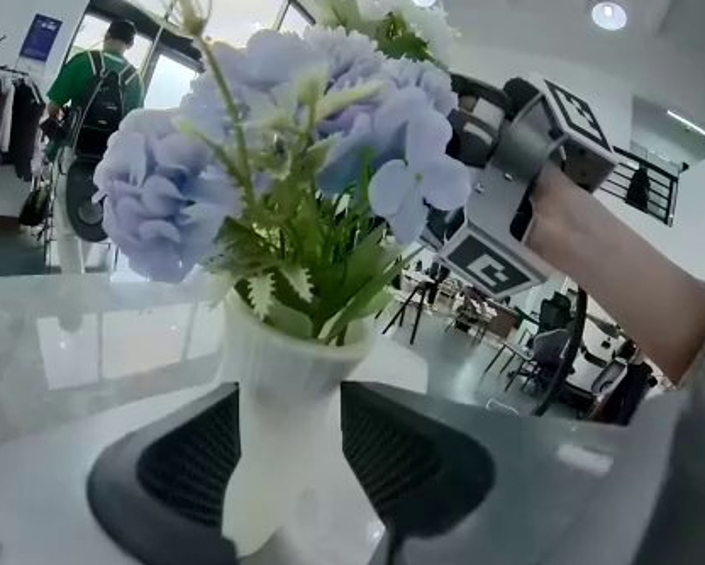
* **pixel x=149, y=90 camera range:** 75.1 inches
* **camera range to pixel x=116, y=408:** 8.2 inches
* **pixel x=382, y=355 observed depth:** 25.6 inches
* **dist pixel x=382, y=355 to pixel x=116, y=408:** 22.1 inches
